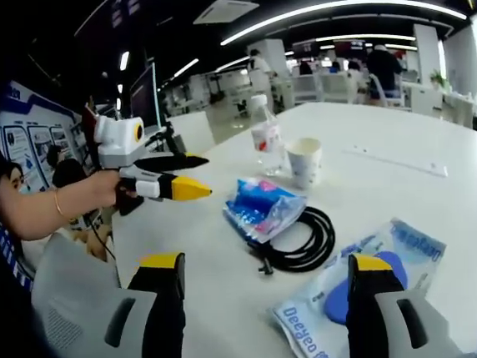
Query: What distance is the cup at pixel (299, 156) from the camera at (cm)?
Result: 29
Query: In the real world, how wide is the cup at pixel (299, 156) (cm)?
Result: 5
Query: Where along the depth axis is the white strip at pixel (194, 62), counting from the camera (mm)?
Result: 4443
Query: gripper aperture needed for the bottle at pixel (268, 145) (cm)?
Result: 5
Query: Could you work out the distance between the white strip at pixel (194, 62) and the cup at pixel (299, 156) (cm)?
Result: 595
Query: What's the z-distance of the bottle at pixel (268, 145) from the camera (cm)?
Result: 35
